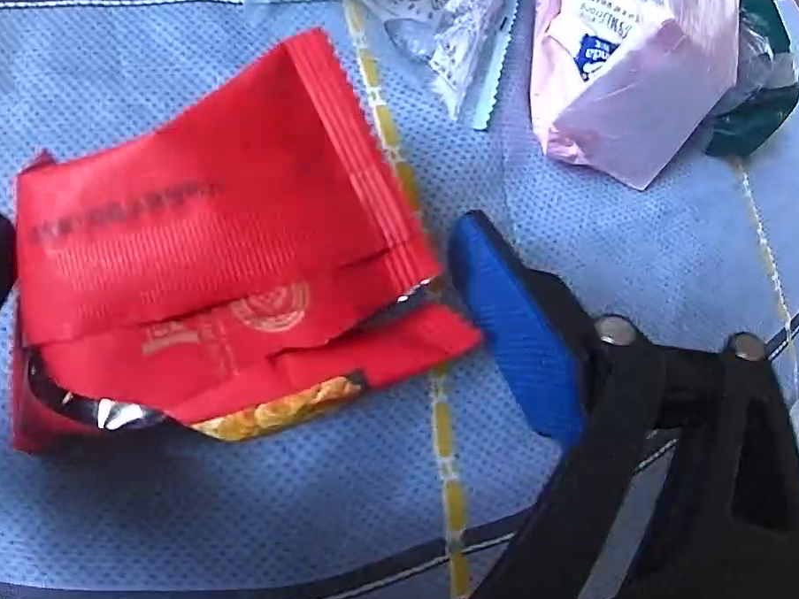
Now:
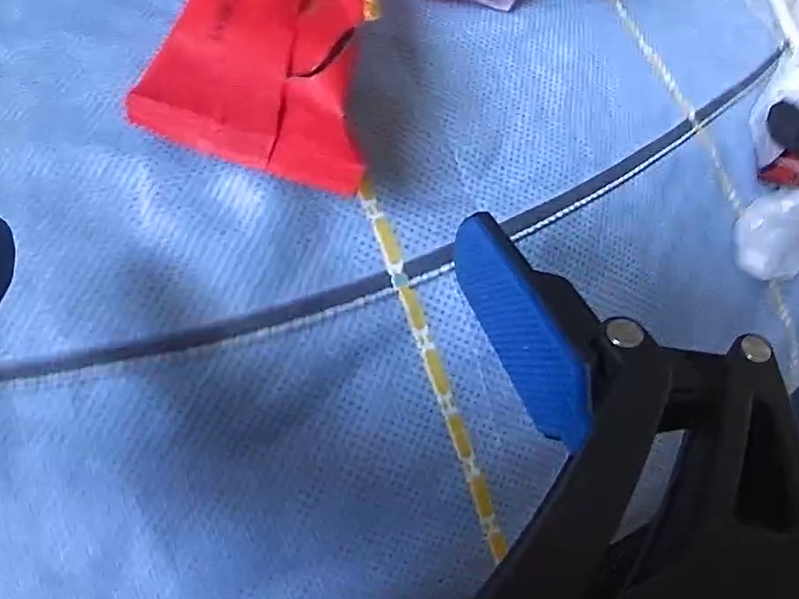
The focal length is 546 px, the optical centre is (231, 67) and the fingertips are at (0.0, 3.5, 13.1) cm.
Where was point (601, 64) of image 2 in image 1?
[721, 261]
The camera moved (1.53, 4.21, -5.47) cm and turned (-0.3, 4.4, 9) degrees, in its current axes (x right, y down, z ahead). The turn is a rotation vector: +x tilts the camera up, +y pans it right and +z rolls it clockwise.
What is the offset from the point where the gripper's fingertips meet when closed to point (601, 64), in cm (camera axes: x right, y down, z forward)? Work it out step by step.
In image 1: (721, 261)
Lens distortion: too large to triangulate
Depth ≈ 18.8 cm
Right of the camera ≈ 15.3 cm
Down from the camera ≈ -0.1 cm
From the fingertips = (right, down, depth) - fingertips = (15.3, -0.1, 18.8) - (0.0, 3.5, 13.1) = (15.3, -3.6, 5.7) cm
Would the fingertips close on that exact spot? no
